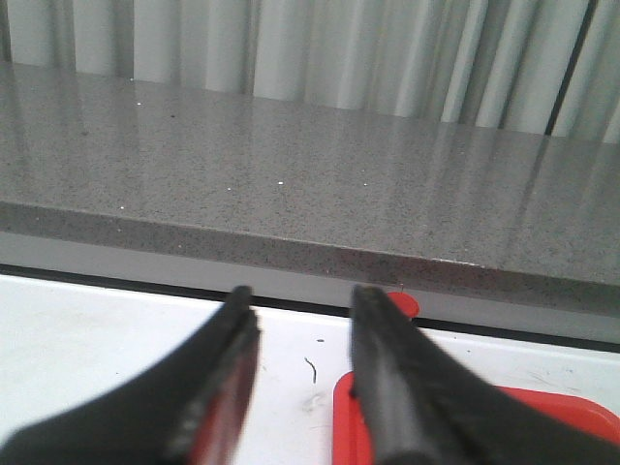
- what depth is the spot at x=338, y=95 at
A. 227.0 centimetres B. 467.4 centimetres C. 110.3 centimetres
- C
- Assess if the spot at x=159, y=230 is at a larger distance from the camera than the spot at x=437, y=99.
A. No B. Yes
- A
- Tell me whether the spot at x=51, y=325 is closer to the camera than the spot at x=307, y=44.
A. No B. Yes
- B
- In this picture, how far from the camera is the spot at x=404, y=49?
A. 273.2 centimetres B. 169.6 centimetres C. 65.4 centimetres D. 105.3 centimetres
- D
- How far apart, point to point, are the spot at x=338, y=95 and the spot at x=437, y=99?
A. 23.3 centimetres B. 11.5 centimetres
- A
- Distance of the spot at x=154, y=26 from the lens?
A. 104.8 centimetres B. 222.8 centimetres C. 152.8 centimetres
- A
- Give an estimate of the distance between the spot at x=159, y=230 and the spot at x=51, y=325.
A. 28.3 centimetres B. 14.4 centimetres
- B
